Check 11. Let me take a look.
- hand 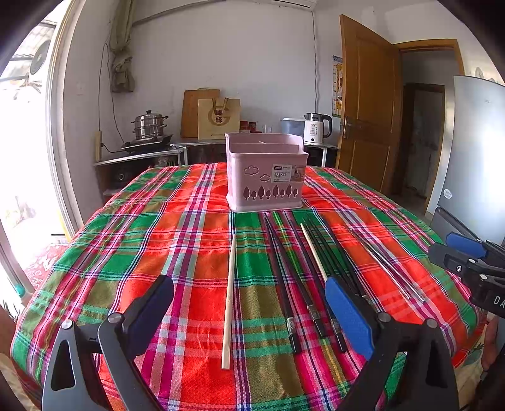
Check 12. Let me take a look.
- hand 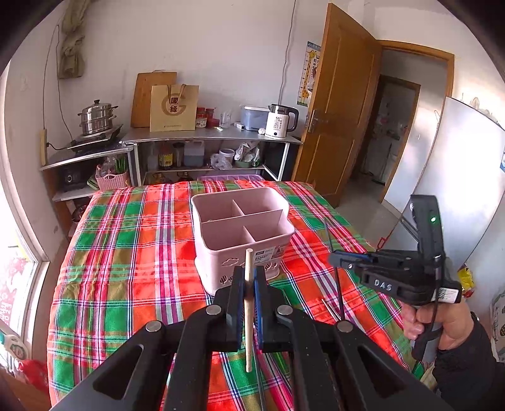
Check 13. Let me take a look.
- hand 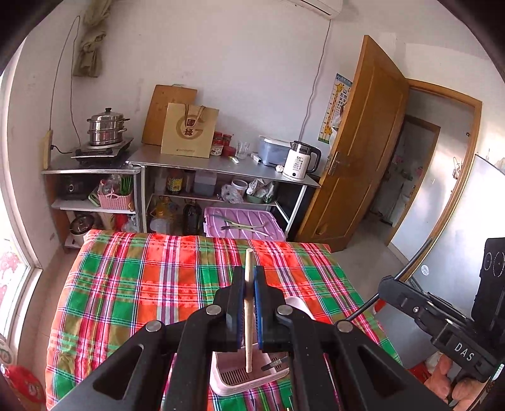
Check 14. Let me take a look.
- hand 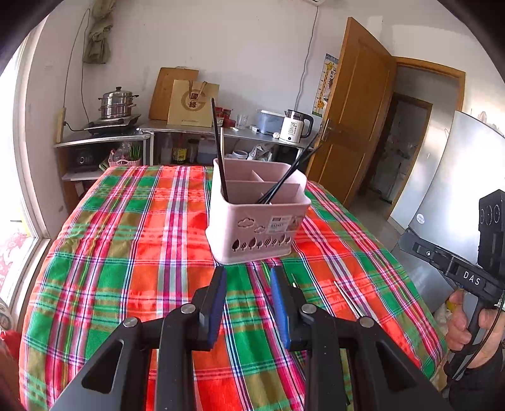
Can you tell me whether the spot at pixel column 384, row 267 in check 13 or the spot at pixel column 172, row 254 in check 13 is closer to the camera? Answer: spot at pixel column 172, row 254 in check 13
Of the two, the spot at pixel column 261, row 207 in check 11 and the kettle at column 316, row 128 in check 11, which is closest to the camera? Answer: spot at pixel column 261, row 207 in check 11
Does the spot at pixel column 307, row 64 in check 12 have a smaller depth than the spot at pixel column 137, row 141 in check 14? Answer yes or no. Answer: No.
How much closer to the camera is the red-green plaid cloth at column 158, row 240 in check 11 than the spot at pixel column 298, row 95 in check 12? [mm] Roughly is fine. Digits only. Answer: 1208
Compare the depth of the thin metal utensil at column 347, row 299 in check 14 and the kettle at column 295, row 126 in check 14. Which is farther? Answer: kettle
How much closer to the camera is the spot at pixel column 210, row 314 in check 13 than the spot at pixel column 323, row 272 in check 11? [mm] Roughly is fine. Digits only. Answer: 146
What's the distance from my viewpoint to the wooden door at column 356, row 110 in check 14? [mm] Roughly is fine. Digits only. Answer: 1226
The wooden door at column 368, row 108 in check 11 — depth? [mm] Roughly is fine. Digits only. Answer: 1173
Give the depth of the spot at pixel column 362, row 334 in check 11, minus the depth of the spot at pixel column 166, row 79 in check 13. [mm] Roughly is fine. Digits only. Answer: -929
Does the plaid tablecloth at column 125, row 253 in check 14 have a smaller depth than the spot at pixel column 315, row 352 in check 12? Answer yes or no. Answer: No.
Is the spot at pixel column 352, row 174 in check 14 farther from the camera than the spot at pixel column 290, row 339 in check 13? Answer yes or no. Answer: Yes.
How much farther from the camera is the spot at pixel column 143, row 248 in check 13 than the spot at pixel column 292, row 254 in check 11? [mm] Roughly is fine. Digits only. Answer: 185
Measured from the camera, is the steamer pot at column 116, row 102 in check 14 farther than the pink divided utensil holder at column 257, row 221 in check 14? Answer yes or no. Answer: Yes.
